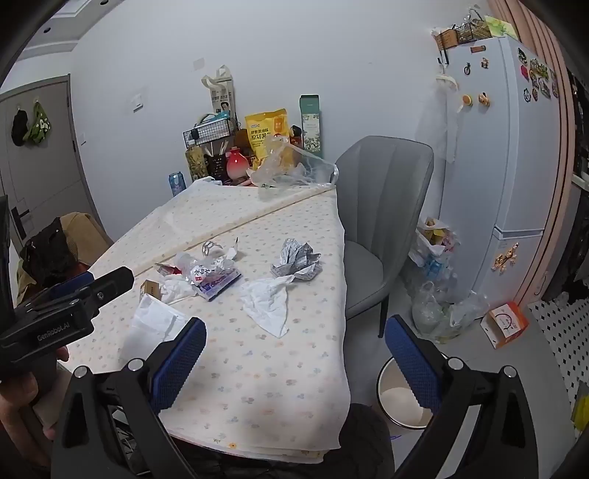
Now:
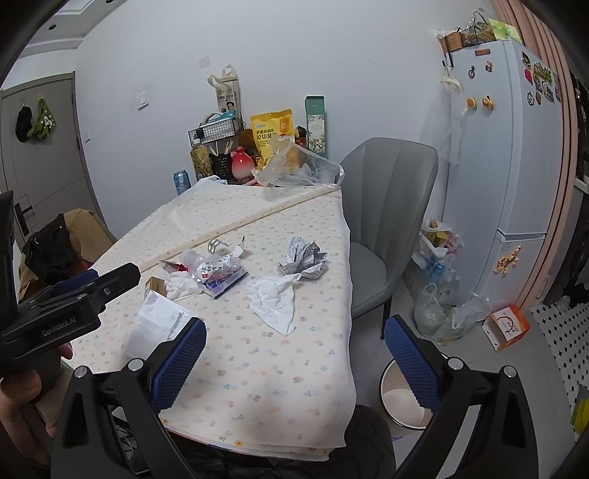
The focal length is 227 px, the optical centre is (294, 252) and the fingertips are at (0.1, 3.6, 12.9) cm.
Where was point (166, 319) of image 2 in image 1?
[161, 322]
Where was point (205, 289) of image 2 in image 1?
[199, 291]
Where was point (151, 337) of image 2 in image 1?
[147, 340]
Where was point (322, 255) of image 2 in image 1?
[315, 256]
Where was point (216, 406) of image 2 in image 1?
[210, 408]
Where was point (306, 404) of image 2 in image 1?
[299, 406]
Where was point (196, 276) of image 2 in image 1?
[190, 279]
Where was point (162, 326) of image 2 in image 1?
[156, 329]
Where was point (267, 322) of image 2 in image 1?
[260, 324]
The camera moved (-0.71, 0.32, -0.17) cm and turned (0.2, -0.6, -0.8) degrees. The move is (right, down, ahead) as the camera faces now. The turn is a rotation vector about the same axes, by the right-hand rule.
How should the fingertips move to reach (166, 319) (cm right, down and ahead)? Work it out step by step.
Same point in image 1: (161, 322)
Lens distortion: too large to triangulate
Depth ≈ 27.5 cm
Right of the camera ≈ -18.1 cm
Down from the camera ≈ 9.4 cm
Offset = (right, down, depth) - fingertips = (-18.1, 9.4, 27.5) - (0.1, 3.6, 12.9) = (-18.2, 5.8, 14.6) cm
Between the fingers? no
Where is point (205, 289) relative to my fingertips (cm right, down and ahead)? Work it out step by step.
Same point in image 1: (199, 291)
Lens distortion: small
Corrected for the turn = (199, 291) rotated by (-0.2, 0.6, 0.8) degrees = (201, 290)
Parallax in x = 201 - 205 = -4 px, too small to triangulate
Depth ≈ 33.5 cm
Right of the camera ≈ -14.0 cm
Down from the camera ≈ 5.7 cm
Offset = (right, down, depth) - fingertips = (-14.0, 5.7, 33.5) - (0.1, 3.6, 12.9) = (-14.1, 2.1, 20.6) cm
Between the fingers? no
